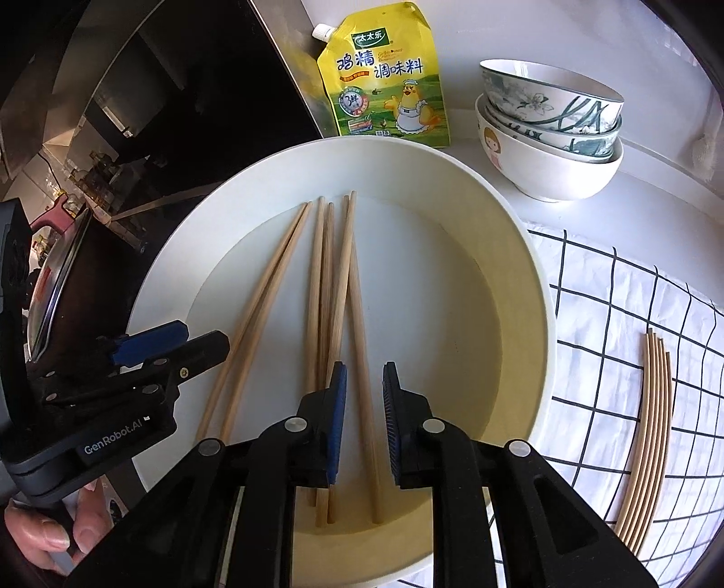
The depth of the surface at (x=427, y=315) is 0.17 meters.
The depth of the surface at (x=536, y=186) is 0.17 meters.
The distance separating the surface at (x=384, y=511) and the surface at (x=473, y=338) is roughly 0.11 meters.
The straight-line distance between the surface at (x=427, y=315) and the surface at (x=233, y=316) is 0.15 meters.
The surface at (x=384, y=511) has a depth from the camera of 0.13 meters.
Along the camera's viewing axis, the surface at (x=473, y=338) is 0.15 meters out.
The direct distance between the surface at (x=175, y=177) and the surface at (x=536, y=186) works out to 0.52 meters.
The depth of the surface at (x=175, y=177) is 0.36 meters.
